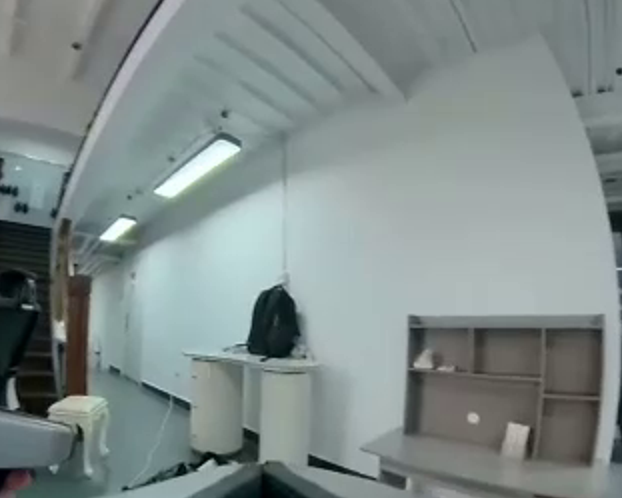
Give the depth of the desk at pixel (487, 447) relative to the camera. Measure in m. Digits only.
1.13

how far away is pixel (209, 153) from the camera in this shot
Measure in m. Digits only.
2.20

